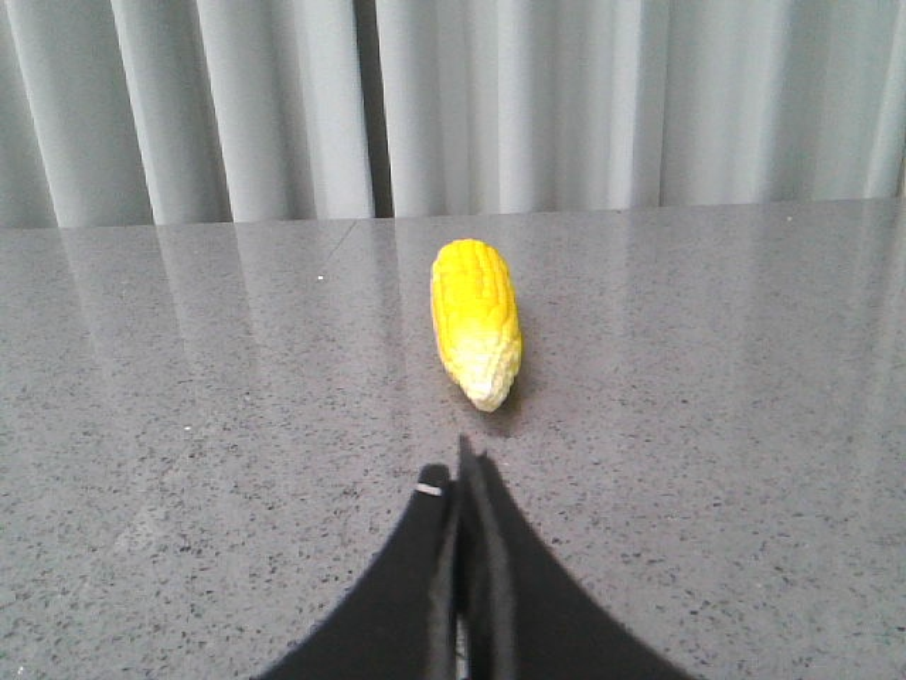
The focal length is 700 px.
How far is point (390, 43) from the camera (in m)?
0.682
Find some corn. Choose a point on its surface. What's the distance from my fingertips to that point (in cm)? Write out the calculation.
Where the fingertips would meet: pixel (466, 515), depth ≈ 11.7 cm
Corn: pixel (479, 319), depth ≈ 34.7 cm
Forward = object depth - fingertip depth = 34.7 - 11.7 = 23.0 cm
Right of the fingertips ≈ 1.2 cm
Down from the fingertips ≈ -3.4 cm
Straight-line distance = √(forward² + right² + down²) = √(23.0² + 1.2² + (-3.4)²) = 23.3 cm
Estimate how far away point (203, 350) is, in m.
0.432
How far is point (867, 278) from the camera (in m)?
0.493
